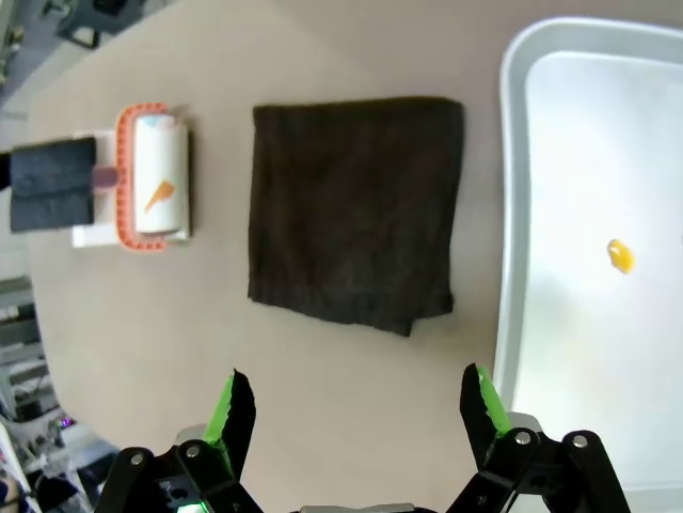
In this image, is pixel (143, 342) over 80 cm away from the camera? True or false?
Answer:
False
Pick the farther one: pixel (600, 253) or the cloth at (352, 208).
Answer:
The cloth at (352, 208)
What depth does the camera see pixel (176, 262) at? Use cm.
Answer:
37.7 cm
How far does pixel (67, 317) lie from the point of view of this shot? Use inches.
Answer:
20.3 in
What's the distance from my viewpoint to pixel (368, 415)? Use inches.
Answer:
12.1 in
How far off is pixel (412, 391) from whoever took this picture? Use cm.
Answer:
28.8 cm
